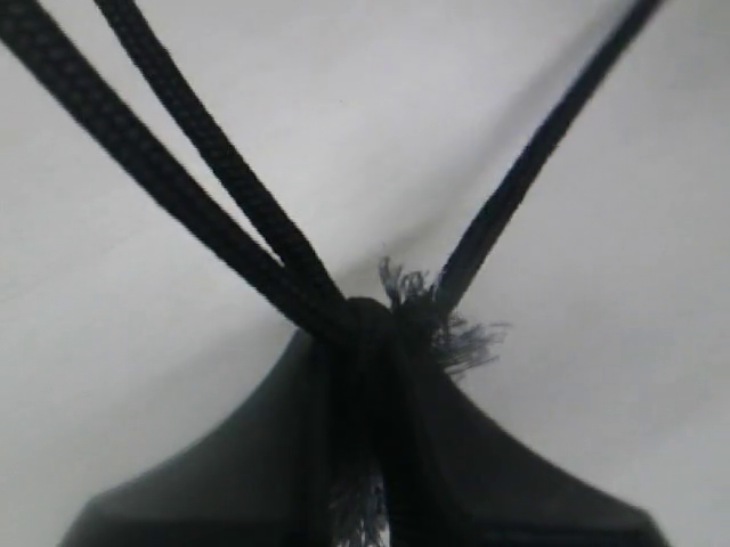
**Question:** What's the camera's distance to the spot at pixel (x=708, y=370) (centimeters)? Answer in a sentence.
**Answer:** I'd estimate 22.1 centimeters.

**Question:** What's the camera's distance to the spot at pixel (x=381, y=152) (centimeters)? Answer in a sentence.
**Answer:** I'd estimate 22.2 centimeters.

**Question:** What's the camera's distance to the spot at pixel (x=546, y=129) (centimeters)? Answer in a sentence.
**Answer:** I'd estimate 21.5 centimeters.

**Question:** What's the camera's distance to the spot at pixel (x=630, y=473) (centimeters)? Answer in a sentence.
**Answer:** I'd estimate 22.9 centimeters.

